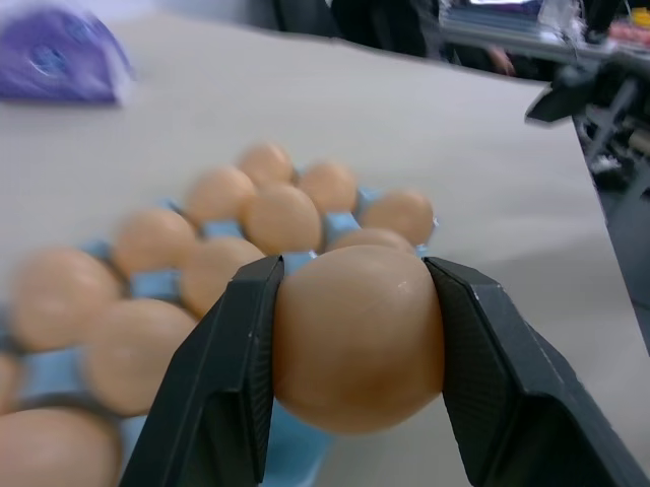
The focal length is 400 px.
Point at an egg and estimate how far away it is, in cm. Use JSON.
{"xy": [358, 338], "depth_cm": 7.9}
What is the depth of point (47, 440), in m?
0.11
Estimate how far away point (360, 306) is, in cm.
8.1
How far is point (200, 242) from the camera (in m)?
0.19
